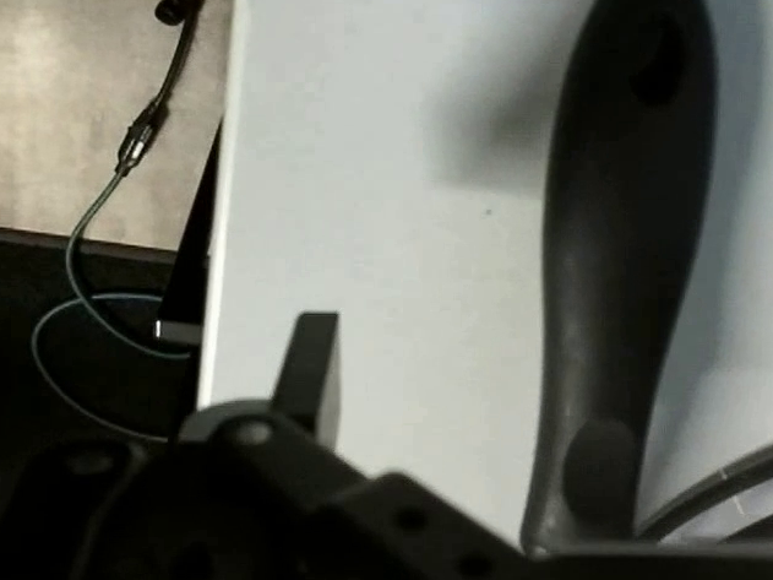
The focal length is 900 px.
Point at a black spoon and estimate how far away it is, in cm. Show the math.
Pixel: (630, 199)
Opposite edges: (543, 236), (695, 256)
Apparent size = sqrt((695 - 543)^2 + (256 - 236)^2) = 153 px
True size ≈ 2.8 cm
Distance from the camera = focal length * true size / apparent size = 900 * 2.8 / 153 = 16.5 cm
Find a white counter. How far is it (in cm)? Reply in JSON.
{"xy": [390, 115], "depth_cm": 16.7}
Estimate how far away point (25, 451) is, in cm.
132.6
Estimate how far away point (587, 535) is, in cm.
18.3
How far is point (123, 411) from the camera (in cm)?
129.7
